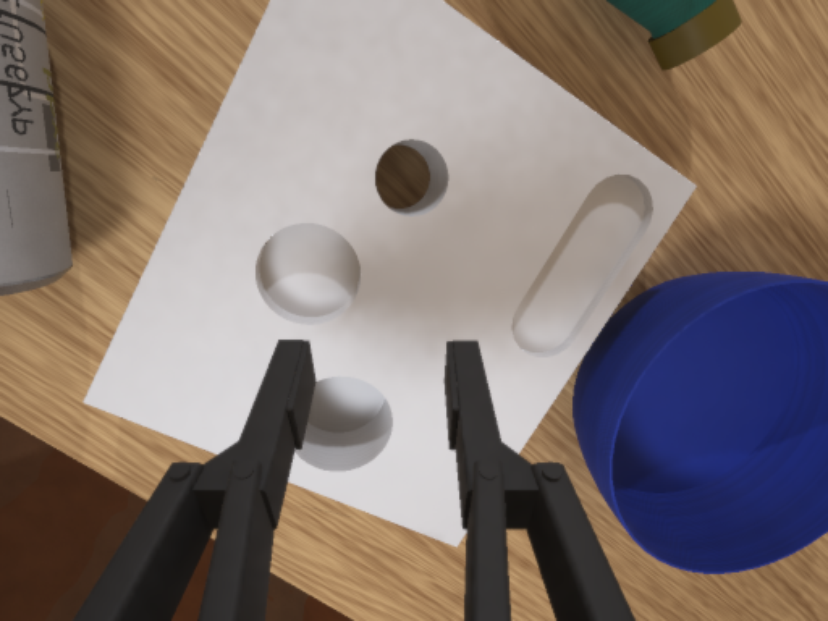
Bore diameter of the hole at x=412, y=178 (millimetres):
28
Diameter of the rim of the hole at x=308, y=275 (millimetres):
40
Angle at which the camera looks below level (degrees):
72
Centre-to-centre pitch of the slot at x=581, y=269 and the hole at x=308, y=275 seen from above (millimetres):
111
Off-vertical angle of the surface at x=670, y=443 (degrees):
90
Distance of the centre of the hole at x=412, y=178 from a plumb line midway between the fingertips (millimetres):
60
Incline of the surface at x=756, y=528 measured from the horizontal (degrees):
84
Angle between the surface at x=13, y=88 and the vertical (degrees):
15
